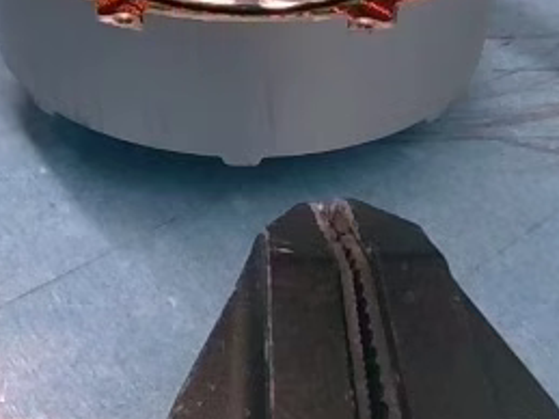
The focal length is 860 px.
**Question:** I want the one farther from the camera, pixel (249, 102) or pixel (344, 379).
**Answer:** That's pixel (249, 102).

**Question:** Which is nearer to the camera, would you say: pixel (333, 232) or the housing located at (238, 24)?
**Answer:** Pixel (333, 232).

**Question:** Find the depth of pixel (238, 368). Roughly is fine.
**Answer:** Pixel (238, 368) sits about 0.07 meters away.

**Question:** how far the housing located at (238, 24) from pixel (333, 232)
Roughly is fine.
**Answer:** The distance is about 0.04 meters.

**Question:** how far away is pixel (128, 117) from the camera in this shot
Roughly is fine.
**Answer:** About 0.13 meters from the camera.

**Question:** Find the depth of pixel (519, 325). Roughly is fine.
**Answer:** Maybe 0.13 meters.

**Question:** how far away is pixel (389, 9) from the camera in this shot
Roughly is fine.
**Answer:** Estimated at 0.14 meters.

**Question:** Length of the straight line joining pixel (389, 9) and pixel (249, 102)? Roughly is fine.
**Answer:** roughly 0.03 meters

